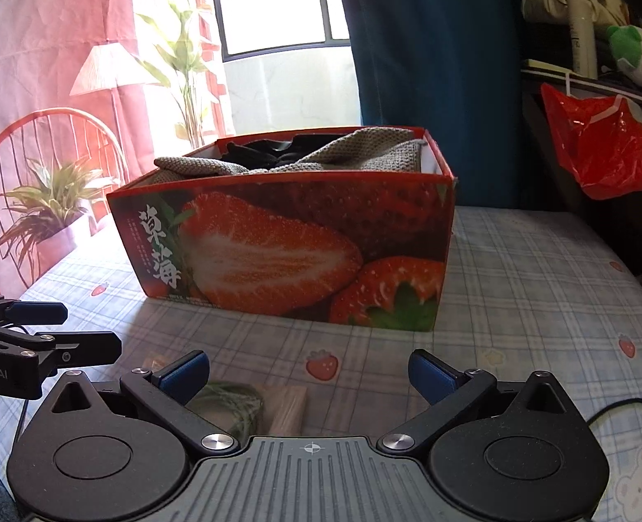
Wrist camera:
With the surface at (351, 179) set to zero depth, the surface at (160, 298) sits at 122 mm.
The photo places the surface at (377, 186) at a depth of 181 mm.
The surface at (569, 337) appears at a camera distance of 201 mm.
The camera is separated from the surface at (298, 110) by 1855 mm.
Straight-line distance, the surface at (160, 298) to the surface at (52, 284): 280 mm.
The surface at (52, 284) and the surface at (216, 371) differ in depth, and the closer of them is the surface at (216, 371).
